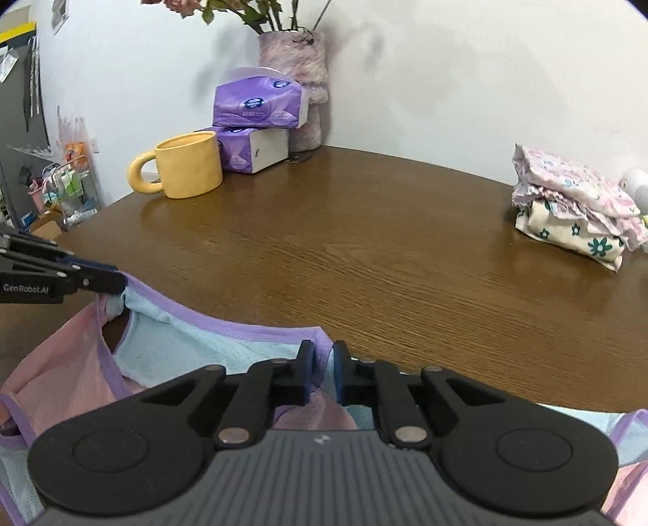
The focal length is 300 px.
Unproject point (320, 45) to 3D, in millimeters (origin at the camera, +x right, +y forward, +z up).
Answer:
(-6, 435, 413)

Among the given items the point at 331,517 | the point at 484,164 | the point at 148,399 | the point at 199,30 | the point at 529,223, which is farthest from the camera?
the point at 199,30

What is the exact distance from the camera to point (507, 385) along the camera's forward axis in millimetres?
162

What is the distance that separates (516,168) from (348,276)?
0.317 m

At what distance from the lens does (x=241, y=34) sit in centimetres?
54.3

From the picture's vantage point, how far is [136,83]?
0.777 metres

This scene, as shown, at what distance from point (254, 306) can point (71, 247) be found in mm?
300

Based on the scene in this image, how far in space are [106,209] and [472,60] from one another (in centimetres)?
67.0

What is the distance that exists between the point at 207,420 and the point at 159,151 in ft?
1.331

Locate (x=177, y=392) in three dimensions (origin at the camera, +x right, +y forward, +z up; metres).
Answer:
(-0.039, 0.069, -0.032)

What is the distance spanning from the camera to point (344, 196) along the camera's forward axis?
38.3cm

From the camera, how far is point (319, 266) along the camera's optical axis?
10.38 inches

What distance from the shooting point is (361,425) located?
13.5cm

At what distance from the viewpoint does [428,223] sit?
1.083ft

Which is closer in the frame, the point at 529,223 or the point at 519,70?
the point at 529,223

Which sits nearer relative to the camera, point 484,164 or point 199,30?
point 484,164

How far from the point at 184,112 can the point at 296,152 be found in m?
0.503

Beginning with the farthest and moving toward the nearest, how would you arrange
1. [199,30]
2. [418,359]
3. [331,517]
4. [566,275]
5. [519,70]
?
1. [199,30]
2. [519,70]
3. [566,275]
4. [418,359]
5. [331,517]

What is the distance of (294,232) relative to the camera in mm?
310

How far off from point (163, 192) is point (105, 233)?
0.414 feet

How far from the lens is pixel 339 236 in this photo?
0.302m

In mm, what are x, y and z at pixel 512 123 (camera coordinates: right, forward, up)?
(339, 417, 267)
